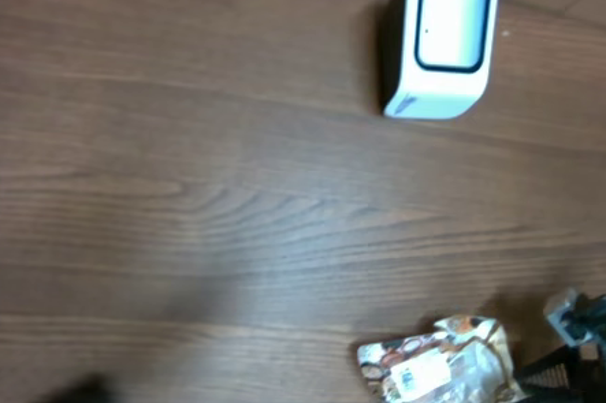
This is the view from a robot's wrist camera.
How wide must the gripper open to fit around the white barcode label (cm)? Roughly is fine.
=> 3 centimetres
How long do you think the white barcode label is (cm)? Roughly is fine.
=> 5 centimetres
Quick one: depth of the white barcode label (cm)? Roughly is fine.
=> 41 centimetres
